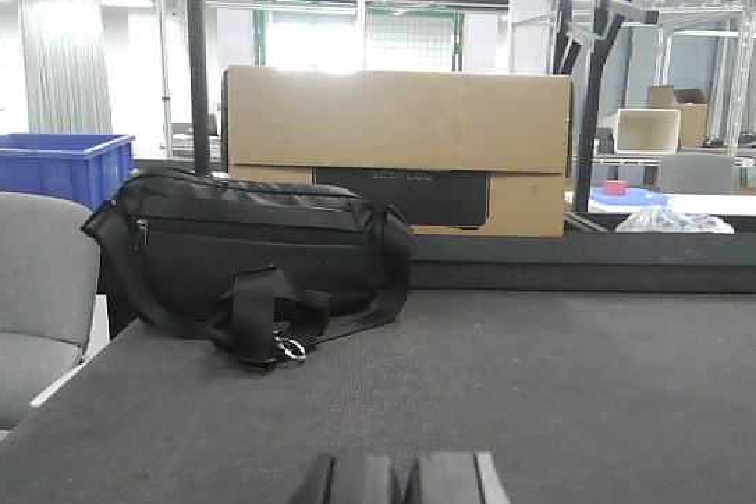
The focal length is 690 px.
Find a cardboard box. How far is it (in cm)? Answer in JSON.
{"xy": [457, 149], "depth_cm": 89.5}
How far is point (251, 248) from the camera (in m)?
0.75
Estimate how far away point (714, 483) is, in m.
0.45
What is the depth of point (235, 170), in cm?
89.2
